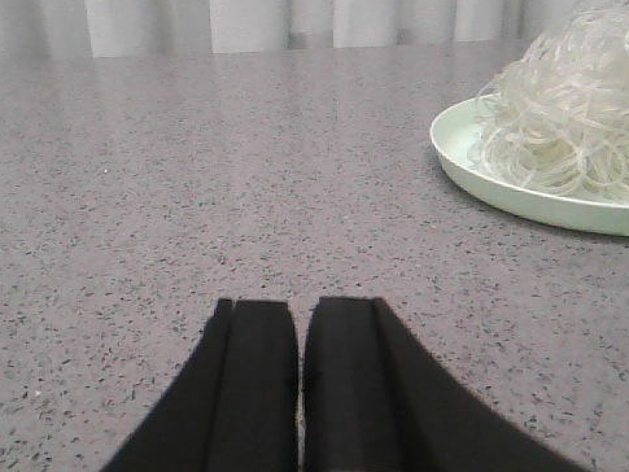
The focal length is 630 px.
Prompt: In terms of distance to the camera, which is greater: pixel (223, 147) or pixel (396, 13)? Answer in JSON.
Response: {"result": "pixel (396, 13)"}

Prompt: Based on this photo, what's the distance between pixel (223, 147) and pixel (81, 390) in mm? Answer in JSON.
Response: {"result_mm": 237}

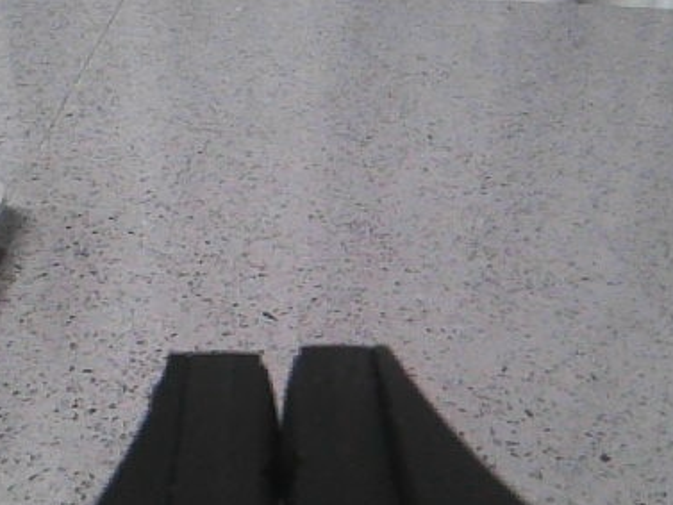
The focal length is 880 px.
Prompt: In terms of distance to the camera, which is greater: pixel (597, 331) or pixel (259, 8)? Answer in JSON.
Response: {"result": "pixel (259, 8)"}

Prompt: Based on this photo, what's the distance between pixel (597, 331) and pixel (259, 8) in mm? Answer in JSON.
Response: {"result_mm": 347}

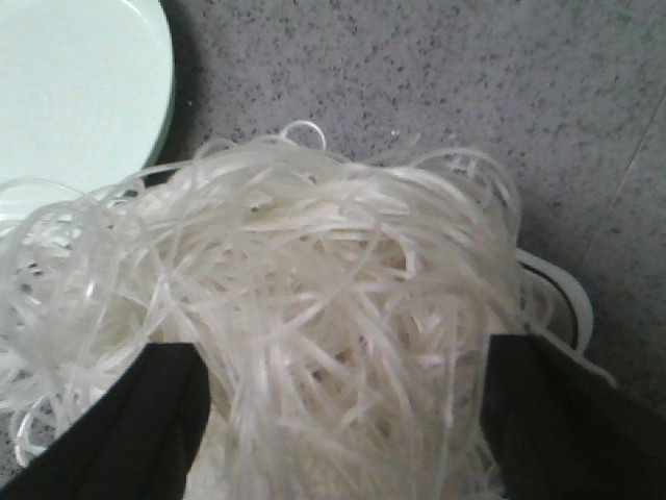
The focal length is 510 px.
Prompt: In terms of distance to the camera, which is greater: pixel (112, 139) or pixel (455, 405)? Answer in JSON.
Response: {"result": "pixel (112, 139)"}

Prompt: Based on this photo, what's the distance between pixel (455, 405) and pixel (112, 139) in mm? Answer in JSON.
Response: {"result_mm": 208}

